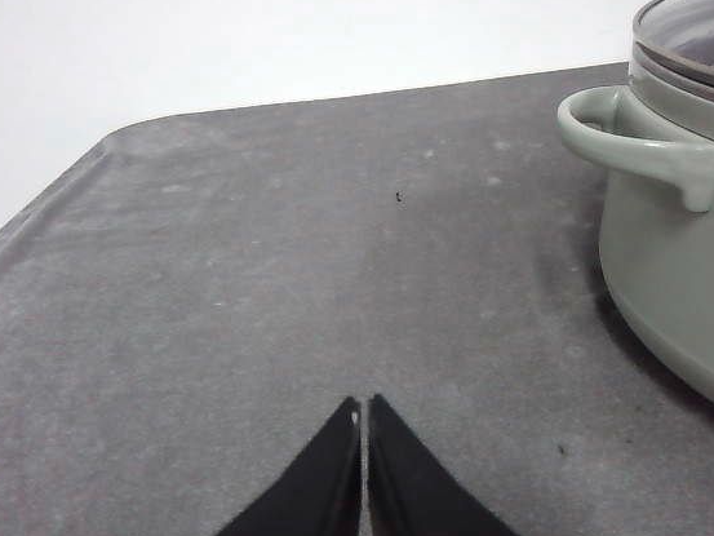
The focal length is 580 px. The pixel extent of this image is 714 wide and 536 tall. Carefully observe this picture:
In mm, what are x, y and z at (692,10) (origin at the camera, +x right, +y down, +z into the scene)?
(165, -126, 286)

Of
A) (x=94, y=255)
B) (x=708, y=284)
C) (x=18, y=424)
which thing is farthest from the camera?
(x=94, y=255)

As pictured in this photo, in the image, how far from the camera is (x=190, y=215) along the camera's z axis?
1.640 ft

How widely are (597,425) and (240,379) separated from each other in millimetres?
179

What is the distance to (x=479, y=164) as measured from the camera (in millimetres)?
506

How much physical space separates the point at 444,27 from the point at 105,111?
0.435 meters

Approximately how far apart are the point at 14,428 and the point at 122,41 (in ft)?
1.786

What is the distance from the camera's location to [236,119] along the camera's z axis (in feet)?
2.377

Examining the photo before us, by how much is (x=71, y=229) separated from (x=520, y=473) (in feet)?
1.396

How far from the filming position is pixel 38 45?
2.351ft

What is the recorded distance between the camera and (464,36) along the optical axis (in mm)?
688

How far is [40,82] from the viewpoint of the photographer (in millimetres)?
739

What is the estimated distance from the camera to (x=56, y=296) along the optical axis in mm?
416

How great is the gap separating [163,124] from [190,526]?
60.2cm

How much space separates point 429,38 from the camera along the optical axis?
2.267ft

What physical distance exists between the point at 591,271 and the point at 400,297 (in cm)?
11.7

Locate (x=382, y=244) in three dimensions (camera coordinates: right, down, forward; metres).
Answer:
(0.018, -0.017, 0.416)

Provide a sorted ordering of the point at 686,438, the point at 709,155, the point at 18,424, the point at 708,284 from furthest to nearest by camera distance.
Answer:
the point at 18,424, the point at 686,438, the point at 708,284, the point at 709,155

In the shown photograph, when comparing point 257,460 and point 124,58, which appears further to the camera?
point 124,58

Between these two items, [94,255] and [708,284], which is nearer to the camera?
[708,284]

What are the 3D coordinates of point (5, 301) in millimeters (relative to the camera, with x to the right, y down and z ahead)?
(-246, 24, 420)

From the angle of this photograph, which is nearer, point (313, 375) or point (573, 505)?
point (573, 505)

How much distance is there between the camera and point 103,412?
0.311 metres
